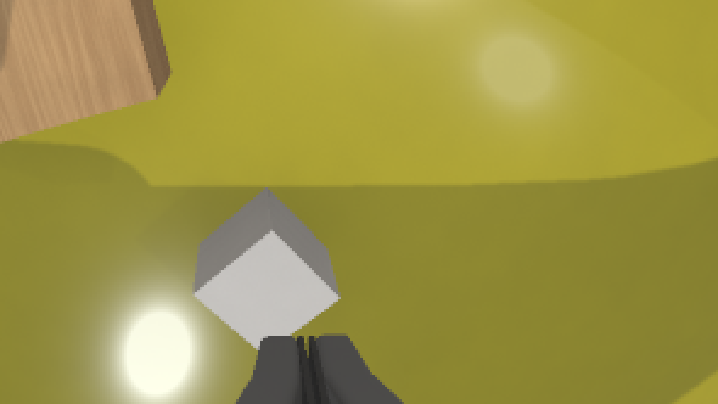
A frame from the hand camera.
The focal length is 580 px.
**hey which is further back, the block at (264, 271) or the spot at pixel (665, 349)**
the spot at pixel (665, 349)

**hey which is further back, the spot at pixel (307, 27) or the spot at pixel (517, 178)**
the spot at pixel (517, 178)

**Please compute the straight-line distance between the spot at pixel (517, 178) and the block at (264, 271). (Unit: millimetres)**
110 mm

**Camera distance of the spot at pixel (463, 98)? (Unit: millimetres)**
214 mm

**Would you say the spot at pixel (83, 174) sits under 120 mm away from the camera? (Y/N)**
N

